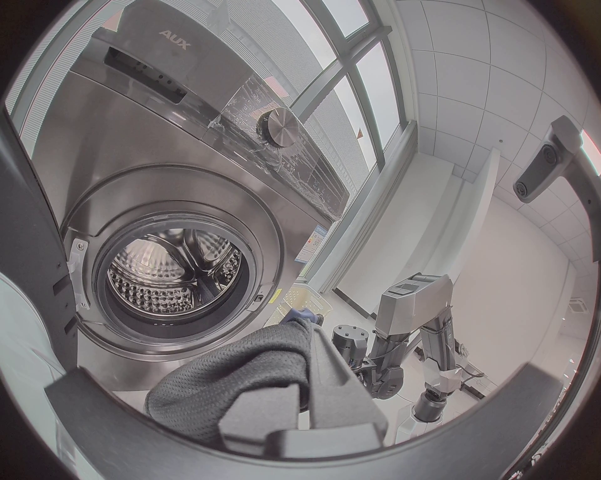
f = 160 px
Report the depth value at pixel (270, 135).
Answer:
0.195 m.
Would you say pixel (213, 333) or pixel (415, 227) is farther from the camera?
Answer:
Pixel (415, 227).
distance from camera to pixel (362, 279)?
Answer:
2.295 m.
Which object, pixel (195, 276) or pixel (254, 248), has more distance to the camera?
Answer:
Pixel (195, 276).
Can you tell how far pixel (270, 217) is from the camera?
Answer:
0.297 m.
